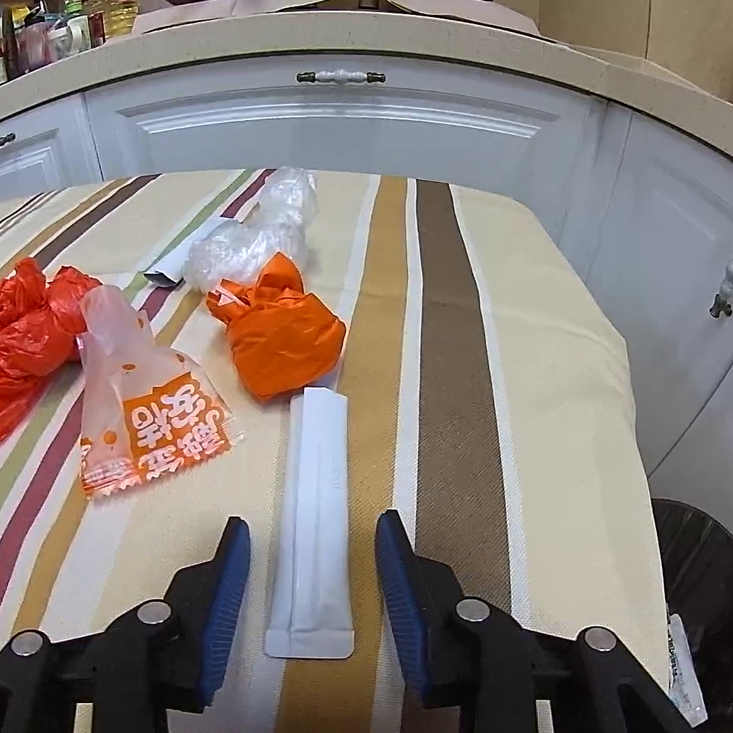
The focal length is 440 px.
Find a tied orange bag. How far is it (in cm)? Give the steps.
Pixel: (285, 343)
Endpoints: (231, 348), (323, 303)
Span in pixels = sqrt((323 - 231)^2 + (348 - 303)^2) = 102 px
Actual span ≈ 3.6 cm
Depth = focal length * actual span / span in pixels = 440 * 3.6 / 102 = 15.5 cm
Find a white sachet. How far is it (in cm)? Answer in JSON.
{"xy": [315, 513], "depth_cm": 12.4}
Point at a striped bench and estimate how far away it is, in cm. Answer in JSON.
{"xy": [541, 385], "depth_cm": 16.5}
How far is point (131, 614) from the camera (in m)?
0.073
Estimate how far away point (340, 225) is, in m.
0.266
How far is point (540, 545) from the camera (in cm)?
12.0
